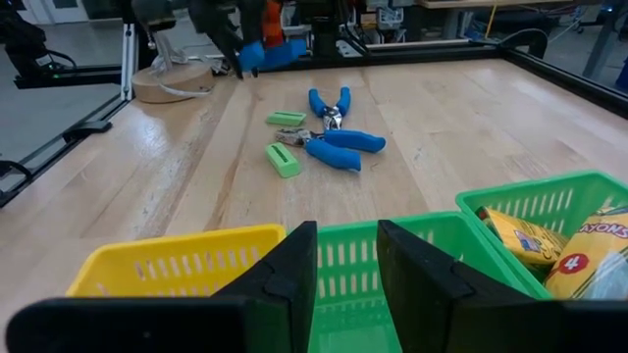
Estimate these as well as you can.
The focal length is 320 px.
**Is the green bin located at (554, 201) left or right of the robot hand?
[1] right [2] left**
1

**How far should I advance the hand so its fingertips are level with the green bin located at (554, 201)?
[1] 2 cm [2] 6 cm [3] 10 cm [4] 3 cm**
3

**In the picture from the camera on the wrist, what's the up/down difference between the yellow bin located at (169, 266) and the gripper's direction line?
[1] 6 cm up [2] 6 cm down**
2

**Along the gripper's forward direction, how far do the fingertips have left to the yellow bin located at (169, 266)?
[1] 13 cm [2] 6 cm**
2

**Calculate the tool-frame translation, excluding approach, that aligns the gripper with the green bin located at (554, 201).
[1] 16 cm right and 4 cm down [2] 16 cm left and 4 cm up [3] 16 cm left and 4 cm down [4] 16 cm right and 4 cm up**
1

